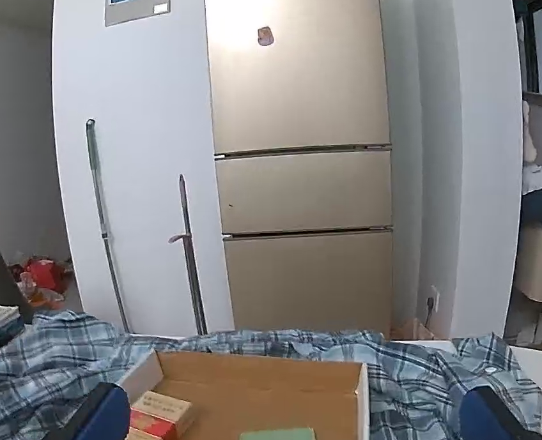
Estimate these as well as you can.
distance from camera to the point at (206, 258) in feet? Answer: 6 ft
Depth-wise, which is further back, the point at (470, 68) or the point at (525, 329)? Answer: The point at (525, 329)
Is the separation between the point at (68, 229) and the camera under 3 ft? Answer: Nope
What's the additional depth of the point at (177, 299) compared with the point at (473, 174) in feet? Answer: 2 ft
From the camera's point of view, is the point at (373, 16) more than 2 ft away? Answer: Yep
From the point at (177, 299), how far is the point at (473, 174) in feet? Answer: 5 ft
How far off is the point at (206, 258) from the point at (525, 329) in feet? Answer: 5 ft
